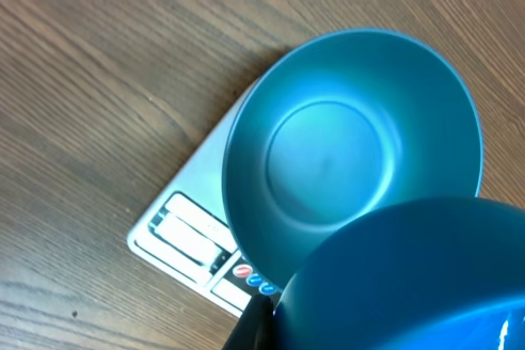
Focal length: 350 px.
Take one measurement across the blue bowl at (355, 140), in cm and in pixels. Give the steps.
Real span ≈ 15.5 cm
Edge pixels: (224, 198), (463, 84)
Span in the image = √((463 - 224)² + (198 - 84)²) = 265 px
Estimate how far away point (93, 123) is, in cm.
24.9
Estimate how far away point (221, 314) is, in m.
0.309
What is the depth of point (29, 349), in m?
0.272
